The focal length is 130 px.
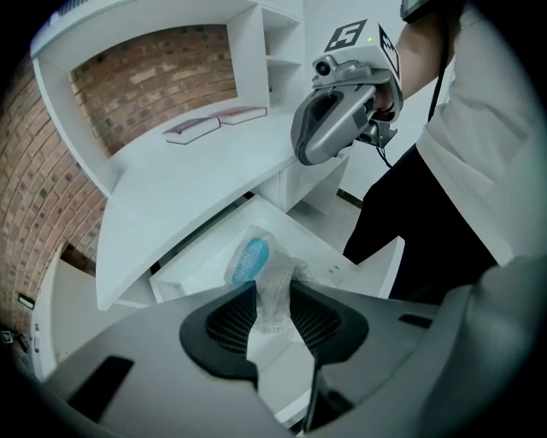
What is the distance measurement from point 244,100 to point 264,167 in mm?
619

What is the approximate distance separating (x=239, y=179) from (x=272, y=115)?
43.8 centimetres

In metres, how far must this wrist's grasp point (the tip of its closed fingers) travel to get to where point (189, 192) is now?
0.198

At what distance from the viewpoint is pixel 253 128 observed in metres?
0.352

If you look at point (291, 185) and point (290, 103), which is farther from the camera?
point (290, 103)

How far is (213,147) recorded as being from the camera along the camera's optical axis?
0.939 feet

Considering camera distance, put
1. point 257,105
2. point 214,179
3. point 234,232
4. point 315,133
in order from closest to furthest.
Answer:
1. point 315,133
2. point 214,179
3. point 234,232
4. point 257,105

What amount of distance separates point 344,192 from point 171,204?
1.110 m

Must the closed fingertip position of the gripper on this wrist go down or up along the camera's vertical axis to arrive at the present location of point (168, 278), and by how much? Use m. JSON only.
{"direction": "down", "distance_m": 0.089}

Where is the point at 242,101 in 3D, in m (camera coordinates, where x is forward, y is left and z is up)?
(0.532, 0.177, 0.627)

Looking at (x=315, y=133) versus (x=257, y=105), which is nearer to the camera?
(x=315, y=133)

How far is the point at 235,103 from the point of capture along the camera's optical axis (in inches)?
21.54

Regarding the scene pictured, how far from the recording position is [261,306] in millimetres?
102

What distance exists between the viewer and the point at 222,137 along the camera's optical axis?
0.326 metres

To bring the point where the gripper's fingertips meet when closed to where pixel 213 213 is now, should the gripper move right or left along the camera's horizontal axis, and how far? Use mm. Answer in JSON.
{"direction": "left", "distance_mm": 100}

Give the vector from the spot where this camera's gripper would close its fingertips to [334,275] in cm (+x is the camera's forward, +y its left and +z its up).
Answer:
(14.0, -11.7, -6.4)

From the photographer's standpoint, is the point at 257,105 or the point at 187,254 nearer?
the point at 187,254

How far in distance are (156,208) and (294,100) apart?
2.864 ft

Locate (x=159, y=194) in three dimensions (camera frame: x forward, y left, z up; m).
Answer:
(0.193, 0.218, 0.048)

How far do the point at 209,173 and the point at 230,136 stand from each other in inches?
7.41

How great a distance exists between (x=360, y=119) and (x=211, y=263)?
1.280 feet

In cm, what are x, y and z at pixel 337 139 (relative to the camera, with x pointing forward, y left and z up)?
(9.6, -5.3, 7.0)

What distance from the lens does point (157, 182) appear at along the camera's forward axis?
0.217m

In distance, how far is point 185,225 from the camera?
153mm

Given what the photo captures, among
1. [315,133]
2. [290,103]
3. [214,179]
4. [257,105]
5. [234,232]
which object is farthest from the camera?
[290,103]

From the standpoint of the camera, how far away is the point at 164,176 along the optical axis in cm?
22.8

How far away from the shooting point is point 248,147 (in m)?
0.269
